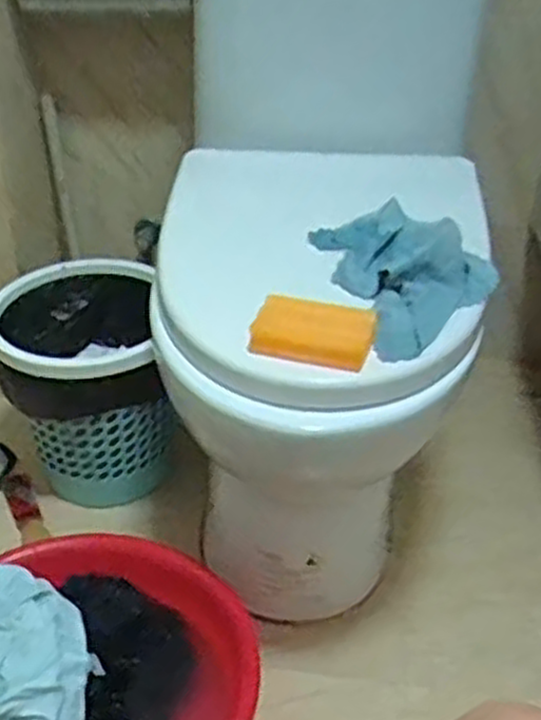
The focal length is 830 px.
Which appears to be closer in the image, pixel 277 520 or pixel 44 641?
pixel 44 641

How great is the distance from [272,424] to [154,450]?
390 mm

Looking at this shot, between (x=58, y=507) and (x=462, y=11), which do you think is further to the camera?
(x=58, y=507)

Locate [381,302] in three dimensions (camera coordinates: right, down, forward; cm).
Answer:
(10.1, -5.2, 79.6)

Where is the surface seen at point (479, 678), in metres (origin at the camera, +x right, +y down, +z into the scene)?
(0.239, 0.366, 0.953)

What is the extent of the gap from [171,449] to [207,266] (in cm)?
24.3

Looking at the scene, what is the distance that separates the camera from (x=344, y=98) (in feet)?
4.138

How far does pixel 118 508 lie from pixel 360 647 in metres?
0.387

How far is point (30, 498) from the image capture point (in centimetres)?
114.5

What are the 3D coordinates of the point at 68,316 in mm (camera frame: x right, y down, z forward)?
(-286, -60, 1169)

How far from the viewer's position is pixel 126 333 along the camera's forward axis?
1193 millimetres

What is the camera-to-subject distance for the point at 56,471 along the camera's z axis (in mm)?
1117

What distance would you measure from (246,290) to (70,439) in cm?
30.4

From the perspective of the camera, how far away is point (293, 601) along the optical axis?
3.184 feet

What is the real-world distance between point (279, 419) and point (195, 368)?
99mm

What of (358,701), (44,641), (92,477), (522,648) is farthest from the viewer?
(92,477)

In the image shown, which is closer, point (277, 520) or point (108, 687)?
point (108, 687)

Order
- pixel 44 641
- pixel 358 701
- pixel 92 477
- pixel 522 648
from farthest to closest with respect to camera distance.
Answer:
pixel 92 477 > pixel 522 648 > pixel 358 701 > pixel 44 641

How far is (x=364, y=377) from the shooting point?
2.399ft

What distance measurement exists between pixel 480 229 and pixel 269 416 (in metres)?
0.376

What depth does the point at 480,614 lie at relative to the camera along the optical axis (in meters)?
1.003

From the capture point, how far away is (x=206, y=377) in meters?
0.759

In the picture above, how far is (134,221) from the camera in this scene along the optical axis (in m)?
1.395
